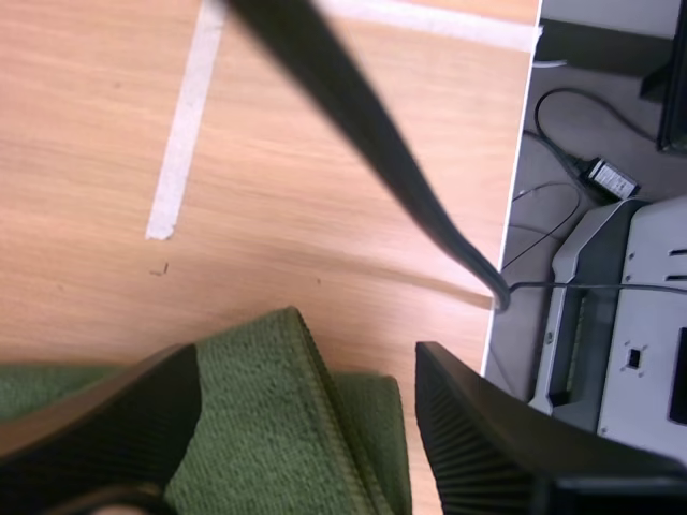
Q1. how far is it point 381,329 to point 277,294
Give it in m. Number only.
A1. 0.047

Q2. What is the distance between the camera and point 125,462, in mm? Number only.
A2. 84

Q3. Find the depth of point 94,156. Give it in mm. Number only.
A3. 182

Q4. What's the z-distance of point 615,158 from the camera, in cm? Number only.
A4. 98.2

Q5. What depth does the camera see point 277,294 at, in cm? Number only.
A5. 17.8

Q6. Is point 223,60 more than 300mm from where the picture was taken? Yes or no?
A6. no

